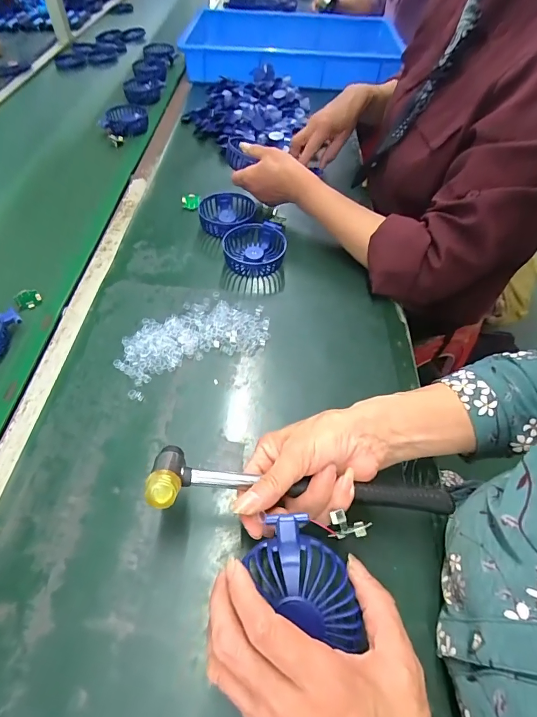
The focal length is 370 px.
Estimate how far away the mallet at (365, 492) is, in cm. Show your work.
Edges: (145, 482), (448, 490)
True size ≈ 23.3 cm
Size in pixels = √((448 - 145)² + (490 - 482)²) = 303 px
Depth = focal length · true size / size in pixels = 370 · 23.3 / 303 = 28.5 cm
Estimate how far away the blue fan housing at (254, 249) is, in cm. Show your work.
Edges: (222, 249), (286, 249)
True size ≈ 9.3 cm
Size in pixels = 286 - 222 = 64 px
Depth = focal length · true size / size in pixels = 370 · 9.3 / 64 = 53.8 cm
